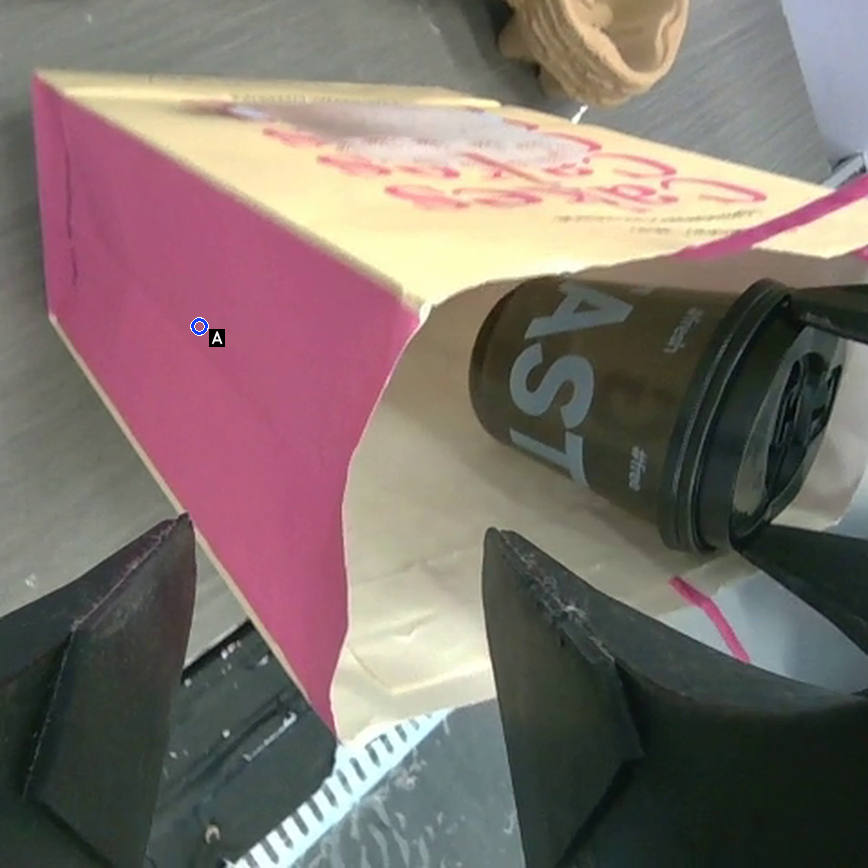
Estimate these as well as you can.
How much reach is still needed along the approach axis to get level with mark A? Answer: 6.7 centimetres
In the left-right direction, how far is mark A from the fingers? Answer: Left by 3.5 centimetres
